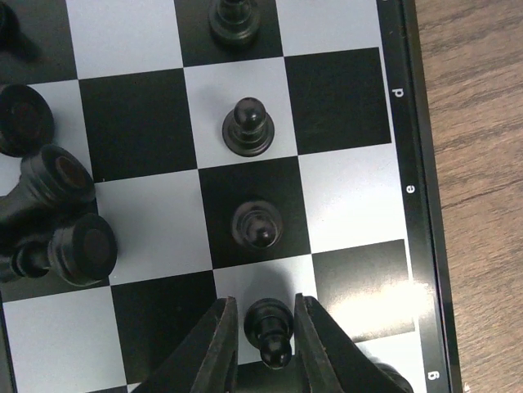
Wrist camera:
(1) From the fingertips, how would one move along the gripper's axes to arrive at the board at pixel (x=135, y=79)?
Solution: left 4.0 cm, up 6.4 cm, forward 3.2 cm
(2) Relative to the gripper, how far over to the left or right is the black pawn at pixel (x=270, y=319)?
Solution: right 0.1 cm
